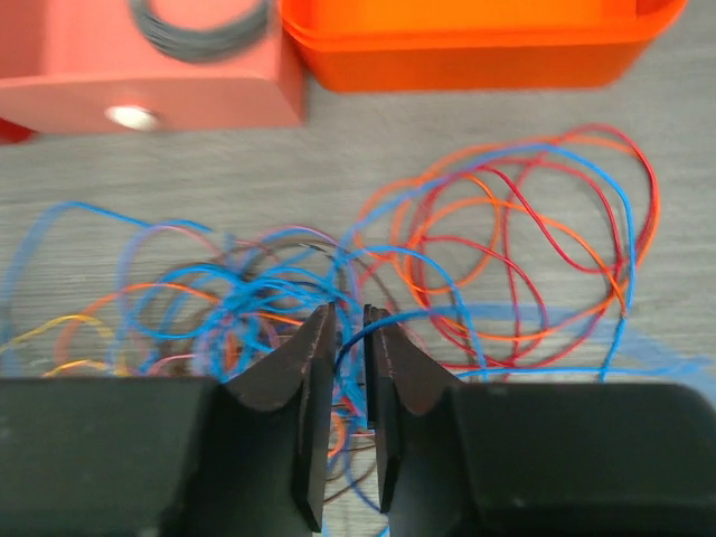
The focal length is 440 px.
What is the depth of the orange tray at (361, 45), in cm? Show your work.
Real size ≈ 16.6 cm
Edge pixels: (298, 45), (648, 45)
Apparent size = 648 - 298 = 350 px
Distance = focal length · real size / apparent size = 440 · 16.6 / 350 = 20.9 cm
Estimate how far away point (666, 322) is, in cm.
22.9
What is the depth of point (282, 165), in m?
0.27
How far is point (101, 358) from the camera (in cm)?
28.0
